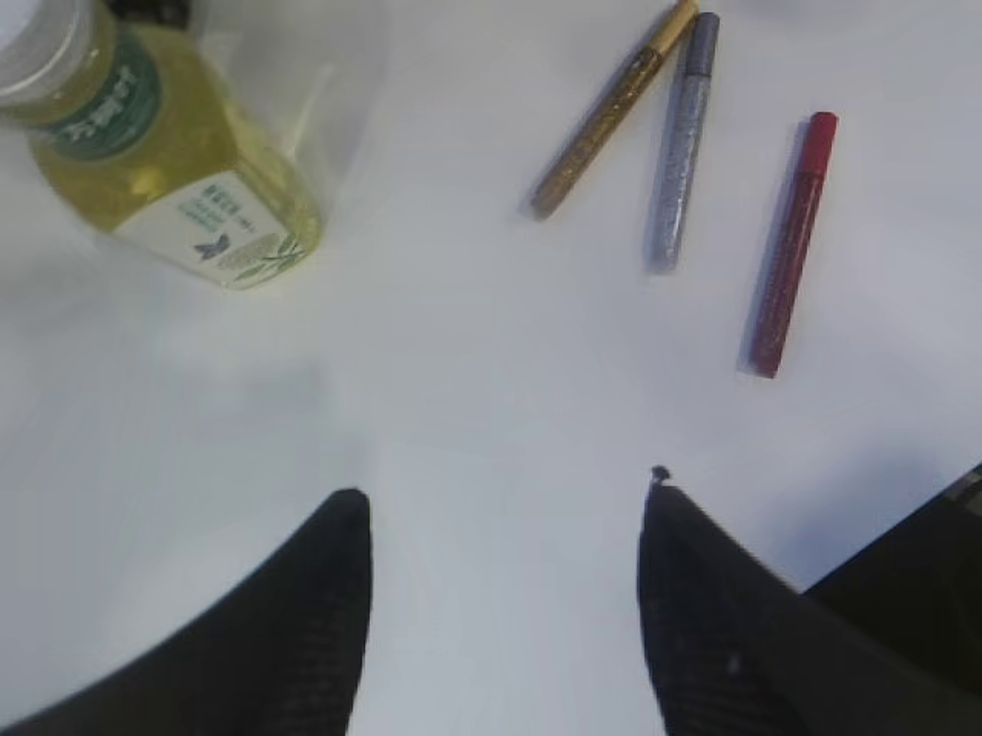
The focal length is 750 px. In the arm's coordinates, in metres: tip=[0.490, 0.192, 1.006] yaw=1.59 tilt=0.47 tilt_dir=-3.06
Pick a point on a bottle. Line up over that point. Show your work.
Bottle: pixel (141, 141)
Going straight down, the gripper lands at: (513, 460)
Error right in the image ~ -0.110 m
Error up in the image ~ 0.100 m
Image right, in the arm's axes = (cos(yaw), sin(yaw)) = (cos(1.59), sin(1.59)) = (-0.019, 1.000)
Image up, in the arm's axes = (-sin(yaw), cos(yaw)) = (-1.000, -0.019)
Move = error right * image right + error up * image up = -0.110 * (-0.019, 1.000) + 0.100 * (-1.000, -0.019) = (-0.098, -0.112) m
Goal = tip + move = (0.490, 0.192) + (-0.098, -0.112) = (0.392, 0.080) m
Distance to move = sqrt((-0.098)**2 + (-0.112)**2) = 0.149 m
Lined up before the move (within 0.02 m)? 0.149 >= 0.02, so no
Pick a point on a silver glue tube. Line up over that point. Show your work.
Silver glue tube: pixel (694, 95)
Going straight down, the gripper lands at: (513, 460)
Error right in the image ~ 0.086 m
Error up in the image ~ 0.177 m
Image right, in the arm's axes = (cos(yaw), sin(yaw)) = (cos(1.59), sin(1.59)) = (-0.019, 1.000)
Image up, in the arm's axes = (-sin(yaw), cos(yaw)) = (-1.000, -0.019)
Move = error right * image right + error up * image up = 0.086 * (-0.019, 1.000) + 0.177 * (-1.000, -0.019) = (-0.179, 0.083) m
Goal = tip + move = (0.490, 0.192) + (-0.179, 0.083) = (0.311, 0.275) m
Distance to move = sqrt((-0.179)**2 + 0.083**2) = 0.197 m
Lined up before the move (within 0.02 m)? 0.197 >= 0.02, so no
